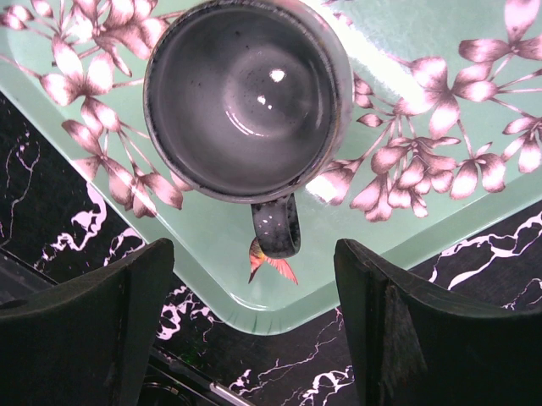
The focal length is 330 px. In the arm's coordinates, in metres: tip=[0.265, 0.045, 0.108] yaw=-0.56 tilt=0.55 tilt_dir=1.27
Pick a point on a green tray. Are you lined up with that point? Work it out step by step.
Green tray: at (409, 48)
Going straight down, the gripper lands at: (257, 232)
Error right in the image ~ 0.075 m
Error up in the image ~ 0.089 m
Image right, in the arm's axes = (cos(yaw), sin(yaw)) = (cos(-0.56), sin(-0.56)) = (0.847, -0.531)
Image up, in the arm's axes = (-sin(yaw), cos(yaw)) = (0.531, 0.847)
Move = error right * image right + error up * image up = 0.075 * (0.847, -0.531) + 0.089 * (0.531, 0.847) = (0.111, 0.036) m
Goal = tip + move = (0.265, 0.045) + (0.111, 0.036) = (0.376, 0.081) m
Distance to move = sqrt(0.111**2 + 0.036**2) = 0.117 m
Lined up (within 0.02 m)? 0.117 >= 0.02, so no
